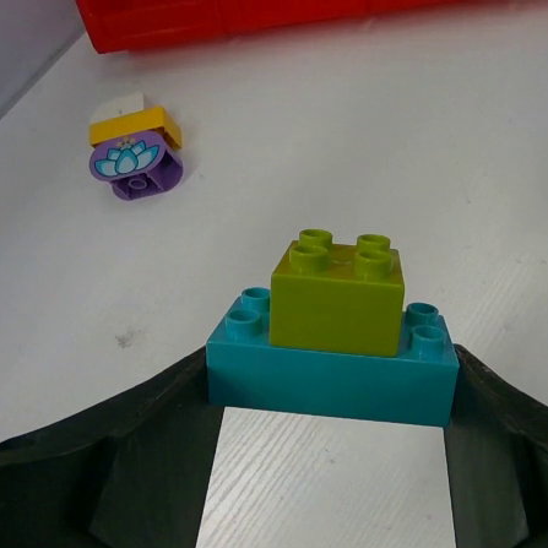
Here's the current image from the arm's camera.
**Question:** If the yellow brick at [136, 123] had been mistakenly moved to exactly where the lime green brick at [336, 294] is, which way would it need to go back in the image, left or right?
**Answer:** left

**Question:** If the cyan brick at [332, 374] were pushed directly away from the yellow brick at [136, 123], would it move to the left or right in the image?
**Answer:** right

